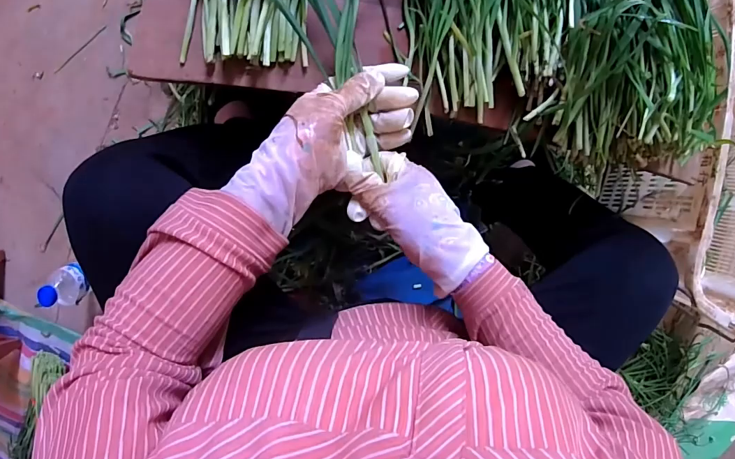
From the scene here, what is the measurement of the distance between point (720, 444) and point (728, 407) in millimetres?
160

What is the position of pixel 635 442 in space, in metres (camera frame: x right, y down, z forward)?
(0.187, 0.148, 0.228)

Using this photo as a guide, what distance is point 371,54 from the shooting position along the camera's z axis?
42.1 centimetres

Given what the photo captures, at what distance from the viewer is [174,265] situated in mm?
285

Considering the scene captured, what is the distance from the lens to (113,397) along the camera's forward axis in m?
0.199

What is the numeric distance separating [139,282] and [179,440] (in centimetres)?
13.9

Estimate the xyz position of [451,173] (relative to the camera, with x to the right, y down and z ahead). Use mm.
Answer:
(152, -101, 757)

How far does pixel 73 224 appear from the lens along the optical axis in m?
0.303

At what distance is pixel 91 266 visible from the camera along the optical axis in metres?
0.312

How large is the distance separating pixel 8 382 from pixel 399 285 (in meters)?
0.980

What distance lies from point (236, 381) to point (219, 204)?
0.464 feet

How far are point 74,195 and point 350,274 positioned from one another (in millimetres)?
464

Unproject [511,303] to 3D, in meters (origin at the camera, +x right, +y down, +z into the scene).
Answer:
(0.118, 0.060, 0.334)

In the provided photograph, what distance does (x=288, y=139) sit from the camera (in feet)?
1.042

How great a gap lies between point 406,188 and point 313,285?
0.399m

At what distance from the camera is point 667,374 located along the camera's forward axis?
94.2cm

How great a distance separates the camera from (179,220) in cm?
29.8

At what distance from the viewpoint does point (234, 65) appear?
39.4 centimetres
